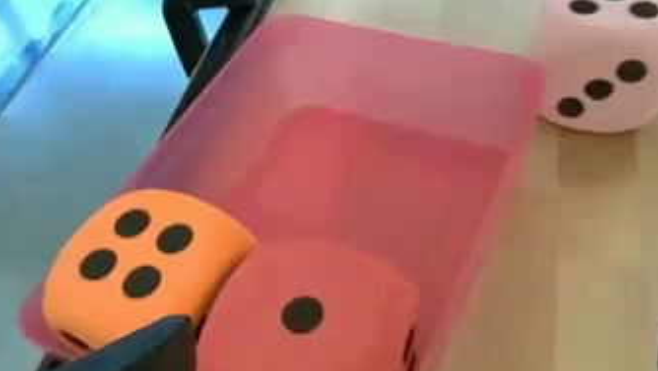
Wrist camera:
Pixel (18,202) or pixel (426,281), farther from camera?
pixel (18,202)

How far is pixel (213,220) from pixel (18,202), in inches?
63.5

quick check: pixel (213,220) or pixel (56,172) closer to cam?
pixel (213,220)

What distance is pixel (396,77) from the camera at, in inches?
16.5

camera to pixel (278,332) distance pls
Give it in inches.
9.7

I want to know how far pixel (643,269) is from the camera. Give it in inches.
13.5

